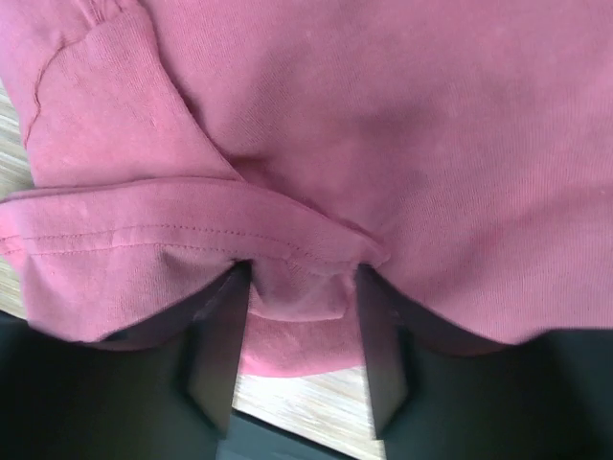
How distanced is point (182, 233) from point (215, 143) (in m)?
0.032

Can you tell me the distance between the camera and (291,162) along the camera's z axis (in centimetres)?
12.8

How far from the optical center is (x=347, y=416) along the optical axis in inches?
7.61

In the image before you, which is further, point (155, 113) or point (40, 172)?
point (40, 172)

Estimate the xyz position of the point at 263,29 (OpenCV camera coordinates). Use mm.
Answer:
(-12, -55, 102)

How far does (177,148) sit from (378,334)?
86 mm

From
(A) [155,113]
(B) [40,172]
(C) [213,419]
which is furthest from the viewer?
(B) [40,172]

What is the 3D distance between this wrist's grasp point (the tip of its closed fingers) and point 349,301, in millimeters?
22

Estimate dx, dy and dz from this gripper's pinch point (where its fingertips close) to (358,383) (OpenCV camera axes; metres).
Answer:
(0.027, 0.057, 0.032)

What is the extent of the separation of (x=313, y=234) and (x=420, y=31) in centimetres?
7.0

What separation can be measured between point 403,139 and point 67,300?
0.460 ft

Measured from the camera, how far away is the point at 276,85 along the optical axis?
0.111 metres

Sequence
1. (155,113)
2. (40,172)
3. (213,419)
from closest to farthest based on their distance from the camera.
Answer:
(213,419) → (155,113) → (40,172)

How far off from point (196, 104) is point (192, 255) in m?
0.050

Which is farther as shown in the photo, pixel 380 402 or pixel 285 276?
pixel 285 276

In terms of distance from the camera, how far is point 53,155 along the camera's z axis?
0.135 meters

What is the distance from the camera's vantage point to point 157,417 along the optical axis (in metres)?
0.064

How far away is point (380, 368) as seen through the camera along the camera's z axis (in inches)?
3.97

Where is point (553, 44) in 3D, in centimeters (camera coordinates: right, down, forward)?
(6.1, -4.6, 9.3)

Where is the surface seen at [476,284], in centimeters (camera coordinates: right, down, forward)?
(5.9, 1.9, 13.2)

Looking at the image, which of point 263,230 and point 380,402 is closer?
point 380,402

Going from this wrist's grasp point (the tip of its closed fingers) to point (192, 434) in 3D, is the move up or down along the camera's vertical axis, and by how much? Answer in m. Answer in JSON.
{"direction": "down", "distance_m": 0.026}

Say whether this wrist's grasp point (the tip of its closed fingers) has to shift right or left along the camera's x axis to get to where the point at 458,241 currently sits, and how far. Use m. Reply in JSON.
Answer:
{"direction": "right", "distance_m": 0.055}

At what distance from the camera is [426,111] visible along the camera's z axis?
0.109m

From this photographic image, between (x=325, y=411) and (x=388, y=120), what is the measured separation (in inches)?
6.01

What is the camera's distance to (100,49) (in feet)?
0.360

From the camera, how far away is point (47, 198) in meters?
0.139
